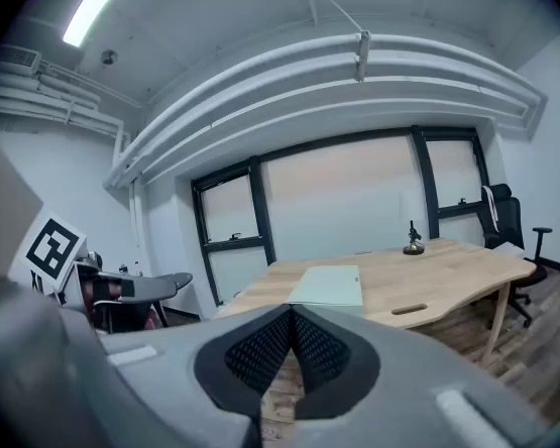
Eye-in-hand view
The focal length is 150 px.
the surface at (306, 260) camera range:
104.6 centimetres.
closer one (the surface at (307, 185), the surface at (431, 276)):
The surface at (431, 276).
farther target (the surface at (331, 204), the surface at (181, 191)):
The surface at (181, 191).
real distance the surface at (352, 128) to the surface at (307, 185):
65.5 centimetres.
Distance (the surface at (306, 260), the surface at (331, 204)):
60.3 centimetres.
3D distance between the surface at (431, 276) and the surface at (181, 191):
218.1 centimetres.
front-most of the surface at (392, 300), the surface at (352, 128):
The surface at (392, 300).
